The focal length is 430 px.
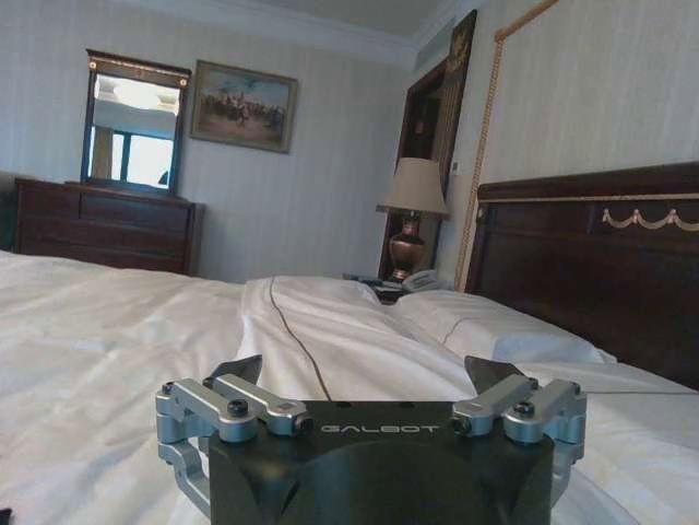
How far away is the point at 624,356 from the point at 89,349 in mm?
1344

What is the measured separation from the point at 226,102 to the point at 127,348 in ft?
10.08

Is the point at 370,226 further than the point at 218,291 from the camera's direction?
Yes

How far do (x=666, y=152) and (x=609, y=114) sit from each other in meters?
0.29

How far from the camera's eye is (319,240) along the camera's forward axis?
3.76m

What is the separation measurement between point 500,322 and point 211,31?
325.5cm

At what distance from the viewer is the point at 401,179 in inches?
96.83

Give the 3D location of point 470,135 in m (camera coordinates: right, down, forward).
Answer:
(0.708, -0.733, 2.416)

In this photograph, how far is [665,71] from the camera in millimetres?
1230

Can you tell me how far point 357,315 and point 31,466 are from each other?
2.158 ft

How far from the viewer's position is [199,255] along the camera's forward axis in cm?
358.8

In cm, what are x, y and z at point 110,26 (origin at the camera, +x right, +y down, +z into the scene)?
(-178.6, -181.6, 324.0)

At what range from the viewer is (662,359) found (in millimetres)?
1091

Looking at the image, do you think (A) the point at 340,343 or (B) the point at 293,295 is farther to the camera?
(B) the point at 293,295

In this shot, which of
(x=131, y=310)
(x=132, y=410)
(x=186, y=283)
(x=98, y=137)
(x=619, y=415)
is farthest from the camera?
(x=98, y=137)

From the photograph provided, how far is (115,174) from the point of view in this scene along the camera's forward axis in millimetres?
3375

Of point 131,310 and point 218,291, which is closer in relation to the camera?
point 131,310

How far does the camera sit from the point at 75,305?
1049mm

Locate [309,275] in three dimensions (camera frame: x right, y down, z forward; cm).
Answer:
(-31.0, 9.0, 378.6)

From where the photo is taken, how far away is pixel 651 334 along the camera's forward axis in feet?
3.71

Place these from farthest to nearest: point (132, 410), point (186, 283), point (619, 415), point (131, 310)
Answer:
point (186, 283), point (131, 310), point (619, 415), point (132, 410)

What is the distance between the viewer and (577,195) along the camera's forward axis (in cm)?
143.7

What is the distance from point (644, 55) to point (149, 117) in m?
3.25
